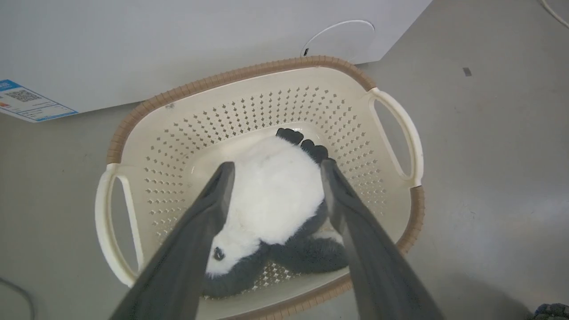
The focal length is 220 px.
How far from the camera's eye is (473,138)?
1.393 ft

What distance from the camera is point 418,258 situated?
36.8cm

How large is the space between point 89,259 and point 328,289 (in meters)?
0.38

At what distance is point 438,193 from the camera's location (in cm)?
39.6

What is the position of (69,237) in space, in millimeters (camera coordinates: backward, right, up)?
(-343, -350, -136)

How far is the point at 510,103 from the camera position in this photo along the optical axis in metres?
0.45

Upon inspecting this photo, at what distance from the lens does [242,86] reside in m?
0.26

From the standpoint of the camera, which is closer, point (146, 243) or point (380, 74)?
point (146, 243)

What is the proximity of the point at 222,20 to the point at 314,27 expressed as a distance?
115 millimetres

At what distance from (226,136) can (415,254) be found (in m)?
0.38

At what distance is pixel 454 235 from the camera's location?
38.1 cm

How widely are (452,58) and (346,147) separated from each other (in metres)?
0.36

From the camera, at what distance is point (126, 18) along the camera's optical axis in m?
0.21

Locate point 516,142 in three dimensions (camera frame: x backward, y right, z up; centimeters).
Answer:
(-42.9, 48.9, 2.6)

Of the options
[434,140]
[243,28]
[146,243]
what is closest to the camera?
[146,243]

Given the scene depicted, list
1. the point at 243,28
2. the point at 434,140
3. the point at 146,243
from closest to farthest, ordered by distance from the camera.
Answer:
the point at 146,243 < the point at 243,28 < the point at 434,140

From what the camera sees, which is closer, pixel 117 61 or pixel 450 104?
pixel 117 61

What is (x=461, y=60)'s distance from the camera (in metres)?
0.47

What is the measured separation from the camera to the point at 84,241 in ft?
1.12

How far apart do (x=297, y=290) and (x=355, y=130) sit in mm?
219

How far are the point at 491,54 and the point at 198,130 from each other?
0.66m

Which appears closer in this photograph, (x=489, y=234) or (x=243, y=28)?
(x=243, y=28)

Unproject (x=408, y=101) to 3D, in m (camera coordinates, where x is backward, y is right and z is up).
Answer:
(-0.431, 0.252, 0.107)
